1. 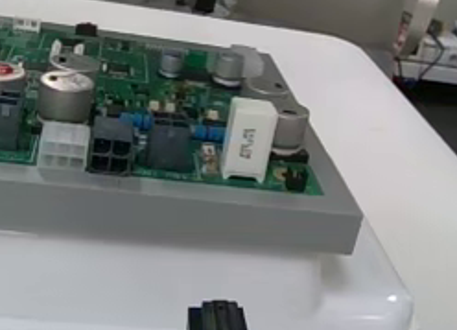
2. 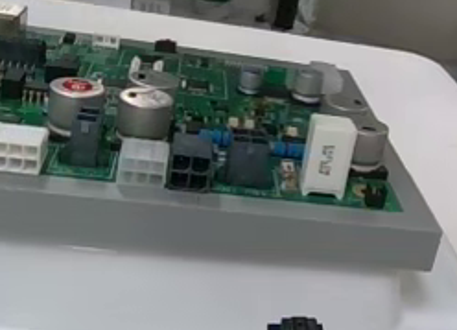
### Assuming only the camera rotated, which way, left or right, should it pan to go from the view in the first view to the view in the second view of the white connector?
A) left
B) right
A) left

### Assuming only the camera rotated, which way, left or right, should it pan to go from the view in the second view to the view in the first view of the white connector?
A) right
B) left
A) right

